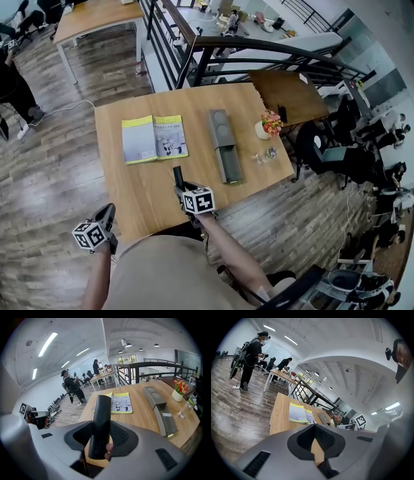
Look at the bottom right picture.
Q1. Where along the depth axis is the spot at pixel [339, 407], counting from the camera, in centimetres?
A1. approximately 577.0 cm

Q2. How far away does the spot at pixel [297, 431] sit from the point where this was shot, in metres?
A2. approximately 0.073 m

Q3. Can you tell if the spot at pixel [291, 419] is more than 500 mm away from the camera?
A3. no

